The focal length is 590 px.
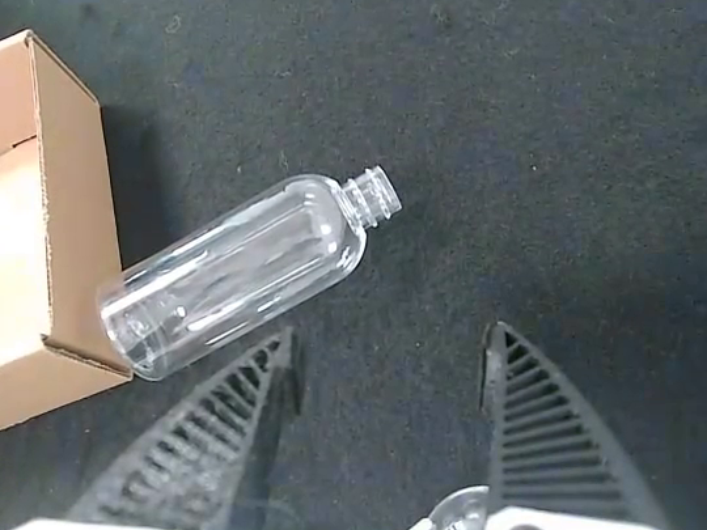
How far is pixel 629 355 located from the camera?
0.650 ft

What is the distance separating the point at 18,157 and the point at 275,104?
13.8 cm

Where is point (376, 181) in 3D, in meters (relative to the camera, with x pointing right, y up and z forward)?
(0.008, 0.030, 0.210)

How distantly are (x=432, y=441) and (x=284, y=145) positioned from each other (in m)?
0.142

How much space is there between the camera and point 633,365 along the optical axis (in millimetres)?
197

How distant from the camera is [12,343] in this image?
0.847ft

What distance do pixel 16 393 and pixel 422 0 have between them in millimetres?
237

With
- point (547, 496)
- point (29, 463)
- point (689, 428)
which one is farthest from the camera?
point (29, 463)

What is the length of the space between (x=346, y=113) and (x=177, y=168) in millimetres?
83

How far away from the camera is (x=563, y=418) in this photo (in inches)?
3.99

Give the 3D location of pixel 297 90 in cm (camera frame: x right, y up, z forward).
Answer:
(-2.6, 8.1, 27.5)

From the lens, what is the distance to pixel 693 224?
20.9cm

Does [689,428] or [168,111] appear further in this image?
[168,111]

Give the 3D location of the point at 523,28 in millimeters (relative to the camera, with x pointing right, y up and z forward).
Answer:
(73, 102, 258)

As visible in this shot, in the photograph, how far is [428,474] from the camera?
0.649 ft

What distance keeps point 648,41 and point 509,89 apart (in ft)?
0.185

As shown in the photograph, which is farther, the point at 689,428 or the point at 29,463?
the point at 29,463

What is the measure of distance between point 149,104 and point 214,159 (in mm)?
54

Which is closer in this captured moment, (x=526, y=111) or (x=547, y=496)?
(x=547, y=496)

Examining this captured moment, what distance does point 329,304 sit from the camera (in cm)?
23.0

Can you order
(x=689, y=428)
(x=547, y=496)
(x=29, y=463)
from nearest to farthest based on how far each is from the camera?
1. (x=547, y=496)
2. (x=689, y=428)
3. (x=29, y=463)

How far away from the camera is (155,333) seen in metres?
0.200

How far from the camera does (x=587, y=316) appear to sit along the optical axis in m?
0.206
